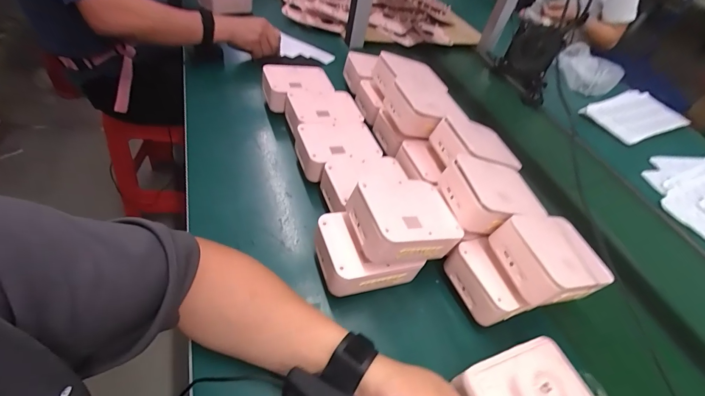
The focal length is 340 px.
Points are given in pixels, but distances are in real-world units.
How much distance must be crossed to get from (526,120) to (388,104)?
0.631 metres

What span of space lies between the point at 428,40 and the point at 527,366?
90.9 cm

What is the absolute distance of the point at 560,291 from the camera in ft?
1.203

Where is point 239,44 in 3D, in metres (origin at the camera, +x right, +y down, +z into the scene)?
(-0.261, -0.354, 0.784)

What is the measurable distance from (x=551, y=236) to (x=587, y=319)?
0.704 ft

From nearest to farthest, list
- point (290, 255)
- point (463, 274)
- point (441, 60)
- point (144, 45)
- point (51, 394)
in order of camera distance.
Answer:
point (51, 394) → point (463, 274) → point (290, 255) → point (144, 45) → point (441, 60)

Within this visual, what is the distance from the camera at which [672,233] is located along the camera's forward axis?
0.671 meters

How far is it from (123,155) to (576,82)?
140.1cm

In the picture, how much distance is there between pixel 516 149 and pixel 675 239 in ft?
1.541

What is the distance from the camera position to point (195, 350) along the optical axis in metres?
0.356

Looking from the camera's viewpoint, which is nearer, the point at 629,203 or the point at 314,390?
the point at 314,390

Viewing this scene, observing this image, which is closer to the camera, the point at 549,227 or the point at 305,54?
the point at 549,227

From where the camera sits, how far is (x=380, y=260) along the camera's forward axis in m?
0.401

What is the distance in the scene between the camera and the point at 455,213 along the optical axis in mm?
441

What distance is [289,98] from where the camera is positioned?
605 millimetres

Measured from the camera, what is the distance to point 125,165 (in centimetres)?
110.2

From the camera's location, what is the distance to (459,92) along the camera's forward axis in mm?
1071

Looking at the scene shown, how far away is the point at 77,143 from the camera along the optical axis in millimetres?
1576

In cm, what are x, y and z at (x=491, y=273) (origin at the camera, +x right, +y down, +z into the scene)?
(17.2, 9.4, 41.9)

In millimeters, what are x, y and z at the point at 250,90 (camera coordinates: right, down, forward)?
(-237, -249, 784)

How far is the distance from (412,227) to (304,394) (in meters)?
0.202

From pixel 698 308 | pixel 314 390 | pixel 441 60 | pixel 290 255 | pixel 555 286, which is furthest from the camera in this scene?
pixel 441 60
